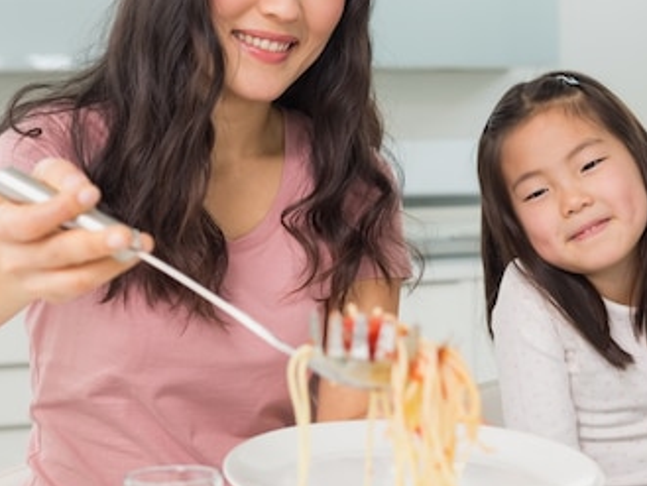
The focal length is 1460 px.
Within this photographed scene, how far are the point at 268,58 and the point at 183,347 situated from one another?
0.34 m

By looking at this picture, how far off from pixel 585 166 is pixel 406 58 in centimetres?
211

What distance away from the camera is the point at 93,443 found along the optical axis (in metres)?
1.69

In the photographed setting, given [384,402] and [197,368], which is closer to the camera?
[384,402]

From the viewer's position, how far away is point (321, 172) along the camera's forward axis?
1.83 metres

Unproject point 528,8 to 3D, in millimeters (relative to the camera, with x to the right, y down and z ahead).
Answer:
(587, -672, 4151)

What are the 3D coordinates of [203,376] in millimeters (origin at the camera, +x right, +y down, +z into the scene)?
(-138, 154, 1684)

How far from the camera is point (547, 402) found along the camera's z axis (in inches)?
76.1

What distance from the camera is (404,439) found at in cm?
109

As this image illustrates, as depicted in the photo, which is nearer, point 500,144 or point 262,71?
point 262,71

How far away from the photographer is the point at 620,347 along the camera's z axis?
6.59 feet

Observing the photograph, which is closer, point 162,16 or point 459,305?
point 162,16

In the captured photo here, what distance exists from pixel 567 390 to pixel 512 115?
0.40 metres

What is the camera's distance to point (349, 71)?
6.12 feet

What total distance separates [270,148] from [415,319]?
1.98 metres

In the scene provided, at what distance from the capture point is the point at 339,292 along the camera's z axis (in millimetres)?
1767

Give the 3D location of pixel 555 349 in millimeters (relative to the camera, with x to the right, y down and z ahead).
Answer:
(315, 144, 1972)

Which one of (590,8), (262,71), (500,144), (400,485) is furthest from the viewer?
(590,8)

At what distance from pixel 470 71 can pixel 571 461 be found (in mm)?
3285

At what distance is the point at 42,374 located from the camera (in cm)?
171

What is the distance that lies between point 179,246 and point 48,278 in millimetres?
476

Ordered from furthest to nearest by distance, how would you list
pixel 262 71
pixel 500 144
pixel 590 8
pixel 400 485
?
pixel 590 8 > pixel 500 144 > pixel 262 71 > pixel 400 485

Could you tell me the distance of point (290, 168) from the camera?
1.82m
